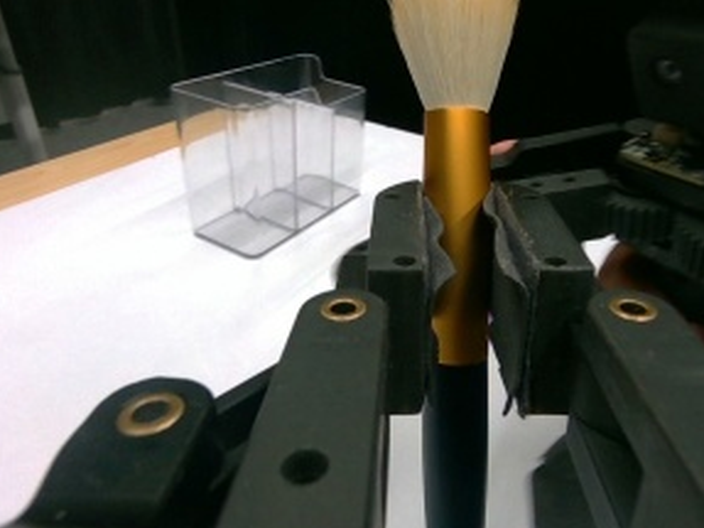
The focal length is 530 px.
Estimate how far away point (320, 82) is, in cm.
40.6
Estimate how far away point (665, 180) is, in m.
0.15
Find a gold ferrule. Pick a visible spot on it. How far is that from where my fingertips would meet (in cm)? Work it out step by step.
Where the fingertips would meet: pixel (467, 280), depth ~ 11.2 cm
Gold ferrule: pixel (457, 175), depth ~ 9.5 cm
Ahead = object depth - fingertip depth = 9.5 - 11.2 = -1.7 cm
Right of the fingertips ~ -0.3 cm
Down from the fingertips ~ -2.0 cm
Straight-line distance = sqrt(ahead**2 + right**2 + down**2) = sqrt((-1.7)**2 + (-0.3)**2 + (-2.0)**2) = 2.6 cm
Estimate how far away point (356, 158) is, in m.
0.41
